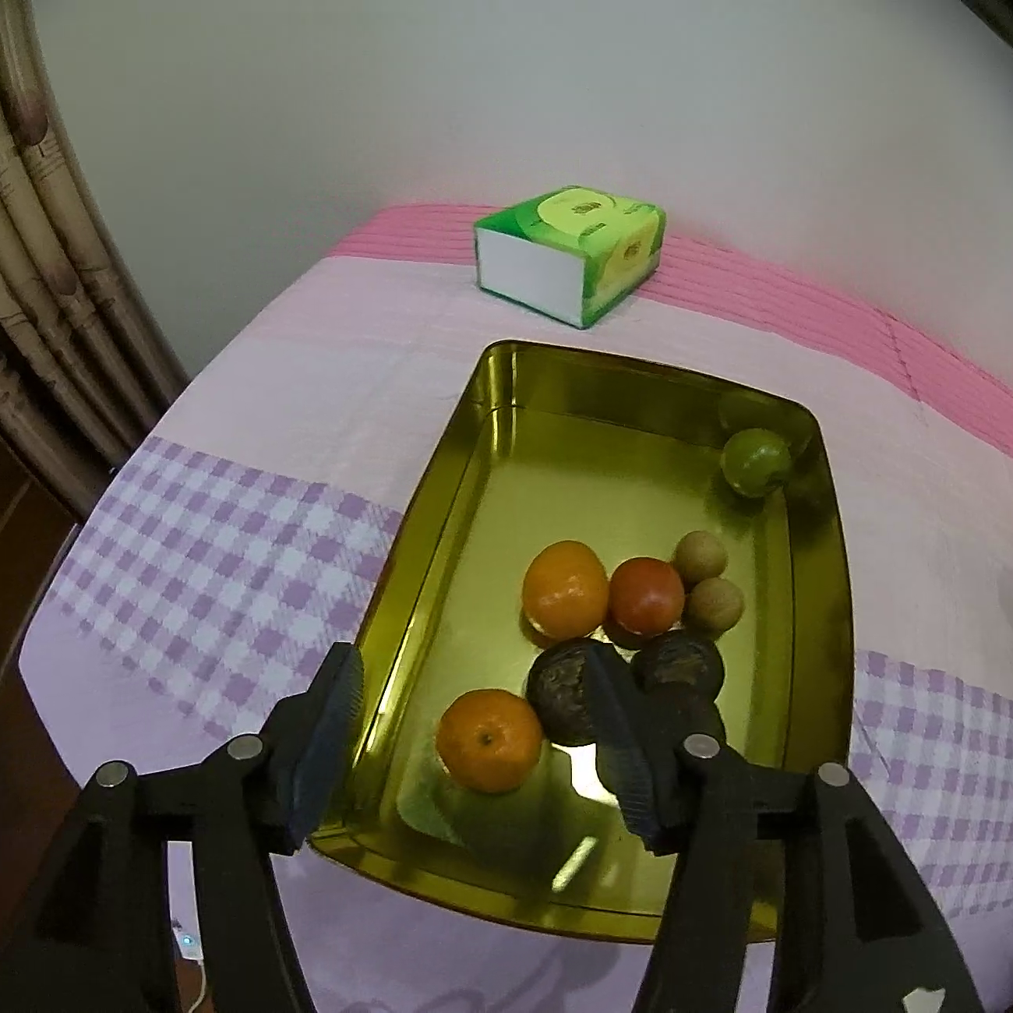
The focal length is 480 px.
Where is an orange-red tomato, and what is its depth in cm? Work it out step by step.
Location: (646, 589)
Opposite edges: (647, 557), (647, 636)
Size in pixels = 636 − 557 = 79 px
True size ≈ 3.1 cm
Distance from the camera = focal length × true size / size in pixels = 480 × 3.1 / 79 = 18.8 cm
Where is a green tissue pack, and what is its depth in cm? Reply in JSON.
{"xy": [568, 251], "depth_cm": 26.2}
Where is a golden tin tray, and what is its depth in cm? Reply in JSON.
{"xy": [594, 448], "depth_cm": 24.4}
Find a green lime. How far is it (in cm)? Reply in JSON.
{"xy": [754, 455], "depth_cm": 20.2}
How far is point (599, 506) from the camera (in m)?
0.226
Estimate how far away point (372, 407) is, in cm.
27.4
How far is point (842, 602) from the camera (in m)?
0.144
